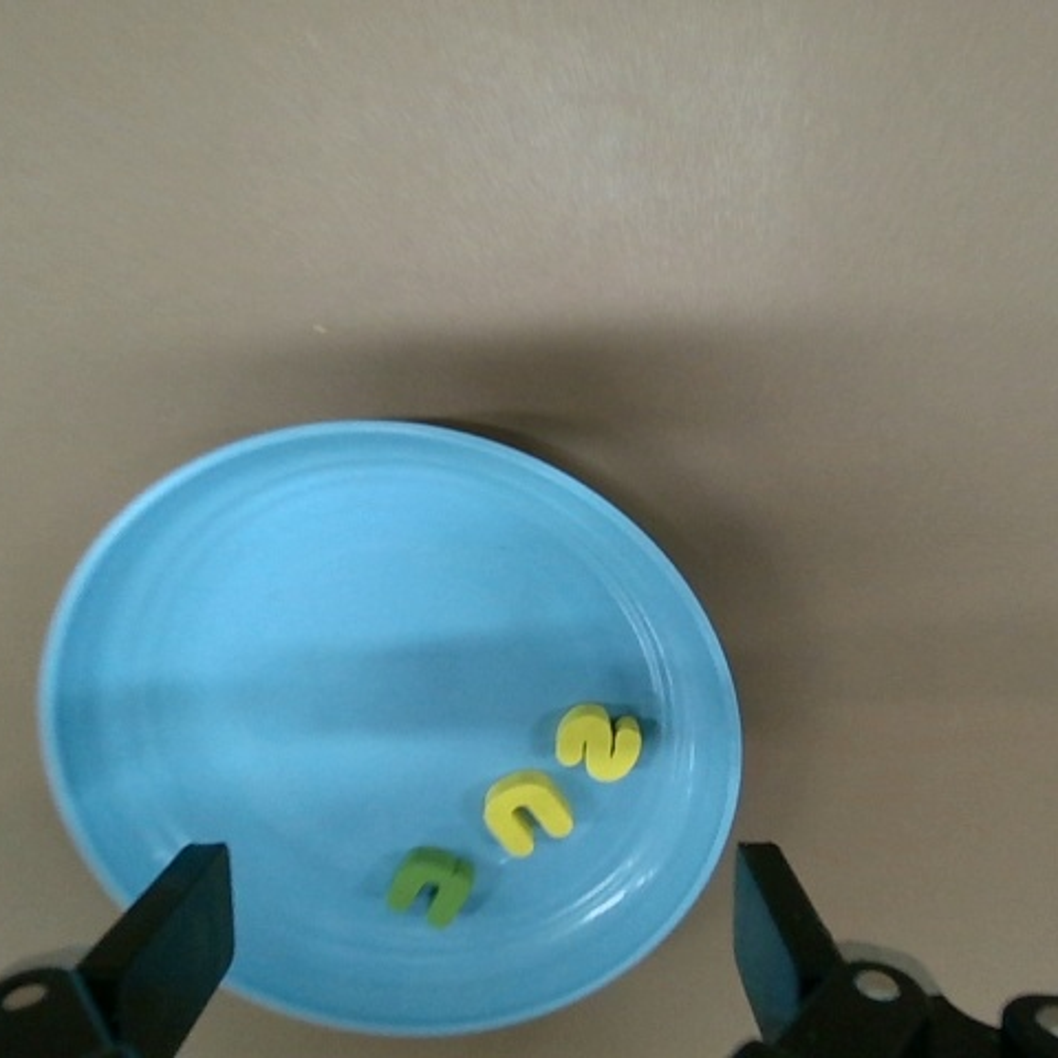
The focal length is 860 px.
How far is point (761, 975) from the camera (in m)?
0.13
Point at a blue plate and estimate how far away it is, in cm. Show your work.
Pixel: (340, 627)
Endpoints: (120, 518), (667, 931)
Size in pixels = √((667 - 120)² + (931 - 518)²) = 685 px
True size ≈ 19.5 cm
Distance from the camera = focal length · true size / size in pixels = 860 · 19.5 / 685 = 24.5 cm
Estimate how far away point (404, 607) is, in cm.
24.8
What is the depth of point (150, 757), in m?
0.26
